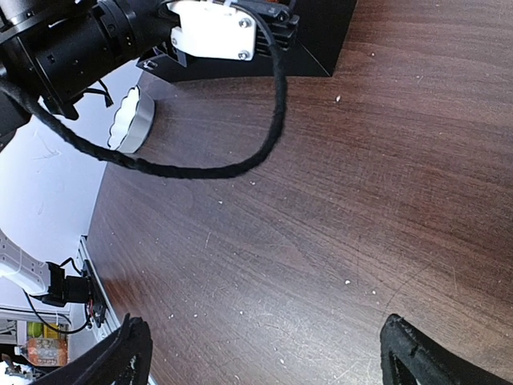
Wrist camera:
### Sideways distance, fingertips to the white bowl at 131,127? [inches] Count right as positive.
-9.1

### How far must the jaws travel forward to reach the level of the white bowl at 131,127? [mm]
377

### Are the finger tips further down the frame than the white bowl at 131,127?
yes

